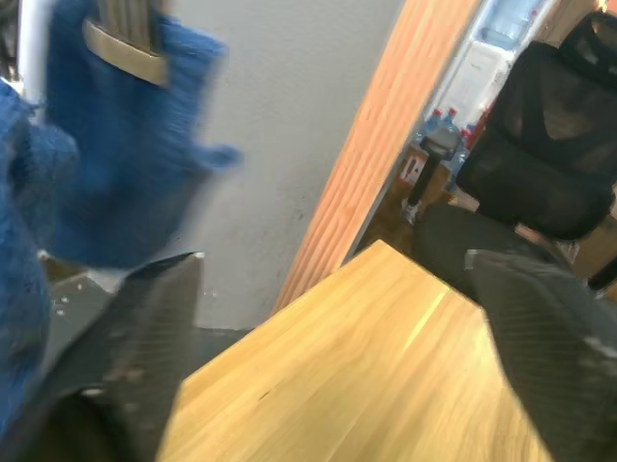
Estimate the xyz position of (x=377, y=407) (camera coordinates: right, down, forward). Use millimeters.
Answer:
(47, 122, 267)

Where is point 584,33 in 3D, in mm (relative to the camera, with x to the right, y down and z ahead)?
(771, -552, 1066)

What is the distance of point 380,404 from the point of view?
0.886ft

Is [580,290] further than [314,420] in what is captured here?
No

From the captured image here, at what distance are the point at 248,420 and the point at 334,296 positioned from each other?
0.145 meters

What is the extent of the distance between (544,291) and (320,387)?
0.217 m

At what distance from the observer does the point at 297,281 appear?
0.410 meters

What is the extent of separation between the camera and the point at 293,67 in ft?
2.217

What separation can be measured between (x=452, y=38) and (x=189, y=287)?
26.9cm

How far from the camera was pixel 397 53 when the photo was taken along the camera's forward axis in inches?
11.27

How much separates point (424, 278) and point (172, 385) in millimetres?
388

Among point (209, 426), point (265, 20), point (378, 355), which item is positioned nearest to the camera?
point (209, 426)

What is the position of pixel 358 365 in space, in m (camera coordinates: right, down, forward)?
(0.037, 0.101, 0.291)

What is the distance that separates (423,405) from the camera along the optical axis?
0.928 feet

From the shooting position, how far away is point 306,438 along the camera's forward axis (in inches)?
9.08

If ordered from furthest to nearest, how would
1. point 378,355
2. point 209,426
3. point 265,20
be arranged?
point 265,20 > point 378,355 > point 209,426

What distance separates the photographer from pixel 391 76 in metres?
0.294

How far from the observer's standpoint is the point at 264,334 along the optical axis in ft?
0.926

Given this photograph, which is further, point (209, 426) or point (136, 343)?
point (209, 426)

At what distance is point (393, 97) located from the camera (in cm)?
29.9

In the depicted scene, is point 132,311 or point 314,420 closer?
point 132,311

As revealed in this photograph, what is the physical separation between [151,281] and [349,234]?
0.302 metres

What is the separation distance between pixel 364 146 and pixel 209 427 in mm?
234
